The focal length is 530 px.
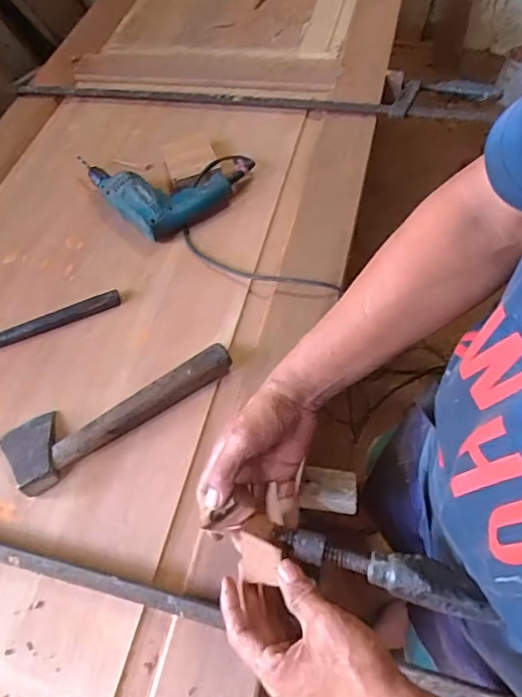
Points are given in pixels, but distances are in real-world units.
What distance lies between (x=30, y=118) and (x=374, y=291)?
1032 mm

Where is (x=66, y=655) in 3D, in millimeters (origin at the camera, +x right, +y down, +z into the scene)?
(-208, 322, 581)

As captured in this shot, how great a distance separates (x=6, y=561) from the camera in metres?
0.62

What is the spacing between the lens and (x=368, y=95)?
1.00 m

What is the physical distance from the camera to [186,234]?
2.842ft

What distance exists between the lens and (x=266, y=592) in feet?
1.61

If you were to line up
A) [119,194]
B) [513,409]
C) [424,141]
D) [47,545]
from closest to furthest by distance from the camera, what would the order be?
[513,409], [47,545], [119,194], [424,141]

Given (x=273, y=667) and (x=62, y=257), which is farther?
(x=62, y=257)

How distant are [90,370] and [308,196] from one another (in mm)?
465

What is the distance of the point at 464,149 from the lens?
1045 millimetres

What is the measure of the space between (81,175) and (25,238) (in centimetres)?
16.0

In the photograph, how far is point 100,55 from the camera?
1.19 m

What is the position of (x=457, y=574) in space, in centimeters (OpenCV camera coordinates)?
(15.8, 18.1, 46.3)

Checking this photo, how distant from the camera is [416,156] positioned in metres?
1.02

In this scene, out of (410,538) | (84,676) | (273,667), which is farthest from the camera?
(410,538)

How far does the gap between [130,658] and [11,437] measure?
1.013ft

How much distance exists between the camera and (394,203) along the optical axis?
107.4cm

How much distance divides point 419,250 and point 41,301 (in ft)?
2.05

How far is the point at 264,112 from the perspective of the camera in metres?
1.01

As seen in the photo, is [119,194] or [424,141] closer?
[119,194]

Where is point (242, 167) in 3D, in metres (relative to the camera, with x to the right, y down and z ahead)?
(-0.033, -0.322, 0.900)

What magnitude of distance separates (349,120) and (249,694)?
0.89m

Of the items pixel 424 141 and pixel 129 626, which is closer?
pixel 129 626
